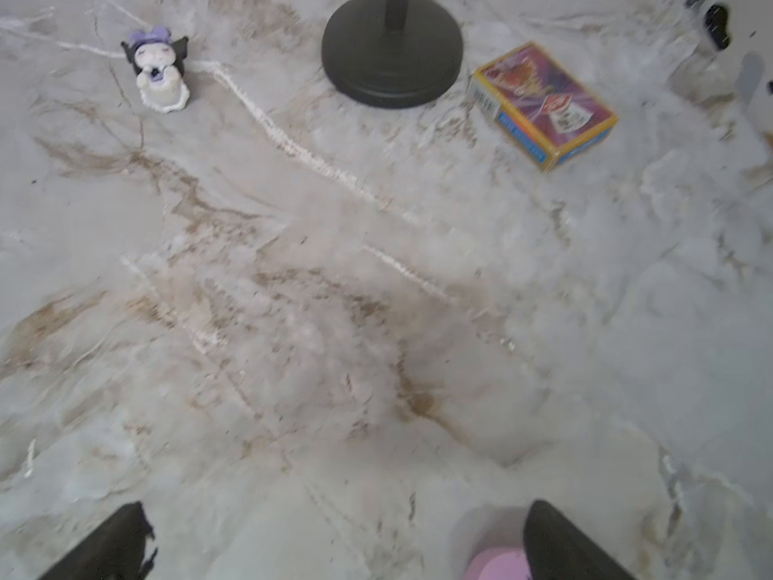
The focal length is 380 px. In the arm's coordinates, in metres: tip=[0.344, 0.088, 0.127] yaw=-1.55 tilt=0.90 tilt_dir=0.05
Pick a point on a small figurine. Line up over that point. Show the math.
Small figurine: pixel (156, 55)
Where the gripper would land: (340, 508)
Offset right in the image ≈ -0.131 m
Offset up in the image ≈ 0.278 m
Image right, in the arm's axes = (cos(yaw), sin(yaw)) = (cos(-1.55), sin(-1.55)) = (0.021, -1.000)
Image up, in the arm's axes = (-sin(yaw), cos(yaw)) = (1.000, 0.021)
Move = offset right · image right + offset up · image up = -0.131 · (0.021, -1.000) + 0.278 · (1.000, 0.021) = (0.275, 0.137) m
Goal = tip + move = (0.344, 0.088) + (0.275, 0.137) = (0.619, 0.225) m
Length of the move = √(0.275² + 0.137²) = 0.307 m
Lined up already (within 0.02 m)? 0.307 ≥ 0.02, so no
